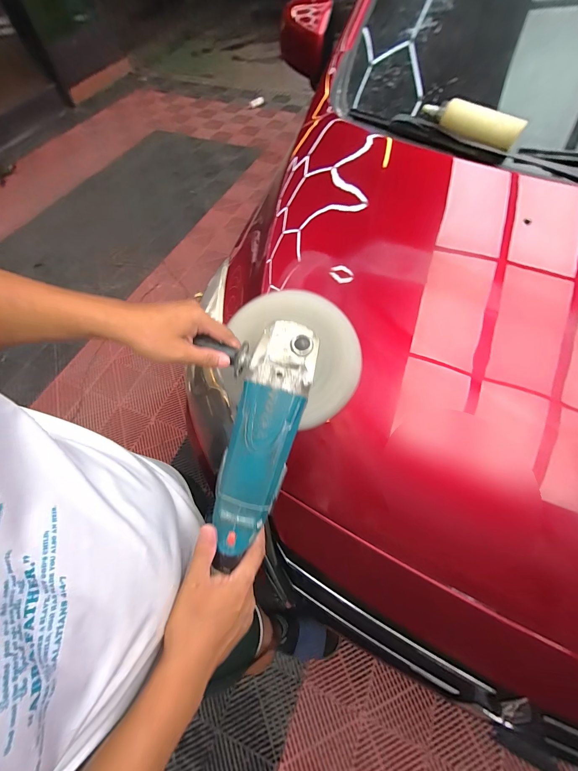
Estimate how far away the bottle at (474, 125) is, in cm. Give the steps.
Edge pixels: (421, 107), (518, 139)
Actual span ≈ 20.3 cm
Span in the image = √((518 - 421)² + (139 - 107)²) = 102 px
Focal length ≈ 300 px
Distance from the camera = focal length × actual span / span in the image = 300 × 20.3 / 102 = 59.7 cm
